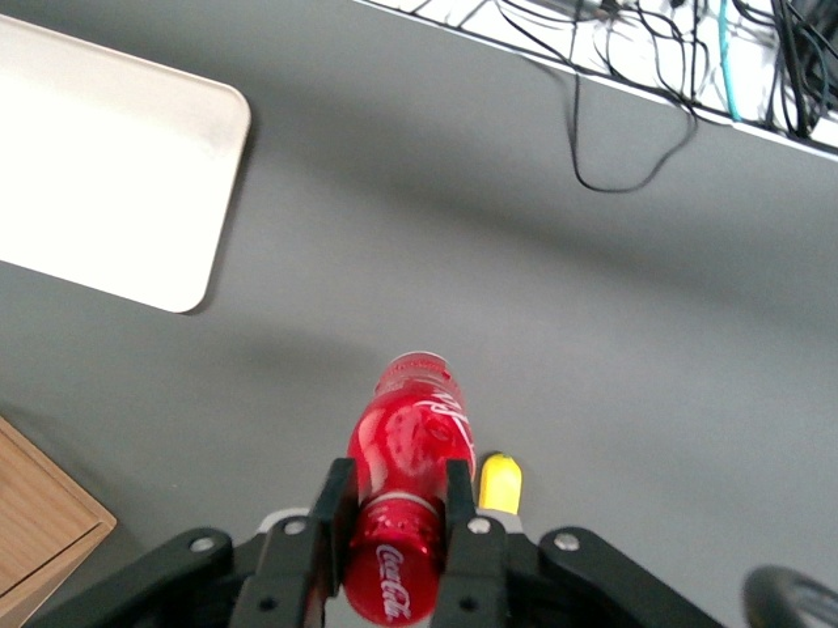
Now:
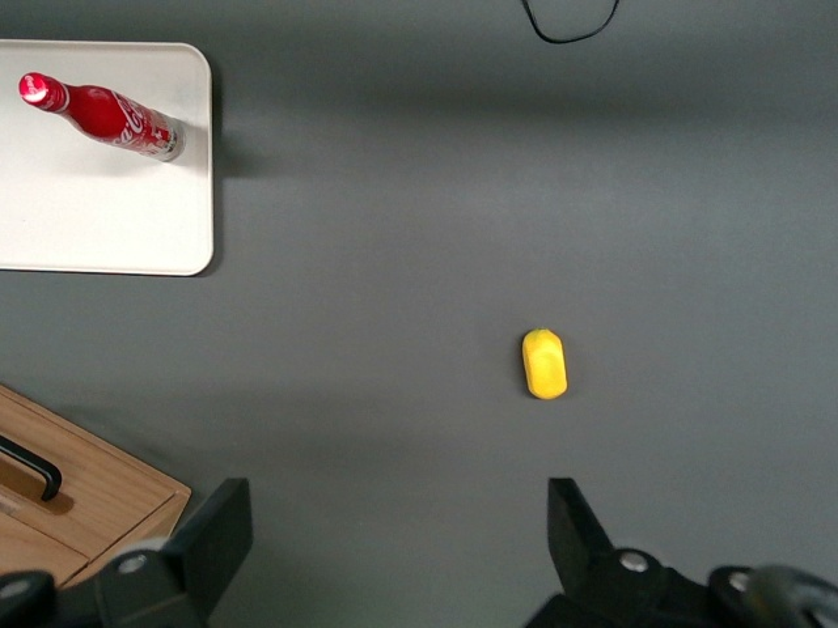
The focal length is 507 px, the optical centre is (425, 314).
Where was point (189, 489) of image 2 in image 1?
[114, 520]
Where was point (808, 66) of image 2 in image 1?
[811, 275]
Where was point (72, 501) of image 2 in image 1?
out of view
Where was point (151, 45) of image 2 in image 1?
[197, 76]
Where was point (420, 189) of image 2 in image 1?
[426, 289]
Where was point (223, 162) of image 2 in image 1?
[238, 209]
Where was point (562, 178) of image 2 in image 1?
[563, 316]
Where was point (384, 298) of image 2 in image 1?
[362, 384]
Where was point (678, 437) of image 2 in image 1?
hidden
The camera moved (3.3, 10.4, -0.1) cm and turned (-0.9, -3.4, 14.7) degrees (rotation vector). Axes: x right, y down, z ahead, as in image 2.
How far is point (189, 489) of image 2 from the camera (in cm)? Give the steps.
Match in image 1: (114, 520)
Lens distortion: small
Without the rotation = (114, 520) rotated by (0.9, 3.4, -14.7) degrees = (214, 570)
Disparity in y = 570 - 489 = 81 px
Pixels from centre = 570 - 314 = 256 px
Depth = (focal length * move down - pixels from centre * move ahead) / disparity = (507 * 10.4 - 256 * (-0.1)) / 81 = (5272.8 - (-25.6)) / 81 = 5298.4 / 81 = 65.4 cm
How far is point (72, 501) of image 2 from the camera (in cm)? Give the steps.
Match in image 1: out of view, so can't triangulate
Estimated depth ~ 53.6 cm
